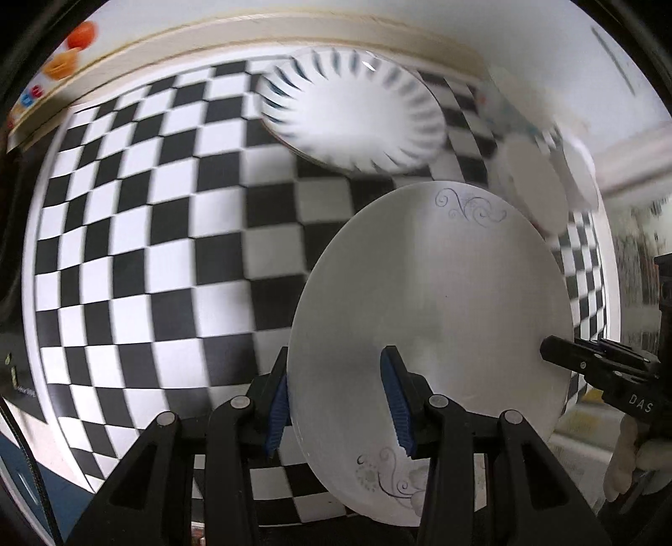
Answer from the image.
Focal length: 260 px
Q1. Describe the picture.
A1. Black gripper fingers are at a large white plate with scroll designs, over a black-and-white checkered surface that also holds a smaller patterned dish and some white cups.

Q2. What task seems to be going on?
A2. Handling dishes on a table

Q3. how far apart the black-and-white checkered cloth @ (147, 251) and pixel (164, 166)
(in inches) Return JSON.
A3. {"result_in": 3.7}

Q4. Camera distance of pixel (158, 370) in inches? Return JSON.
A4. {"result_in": 7.2}

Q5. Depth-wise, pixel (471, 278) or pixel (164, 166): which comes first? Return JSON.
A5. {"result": "pixel (471, 278)"}

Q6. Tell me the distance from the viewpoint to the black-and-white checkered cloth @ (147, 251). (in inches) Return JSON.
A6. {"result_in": 7.6}

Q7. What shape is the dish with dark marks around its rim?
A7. It is round.

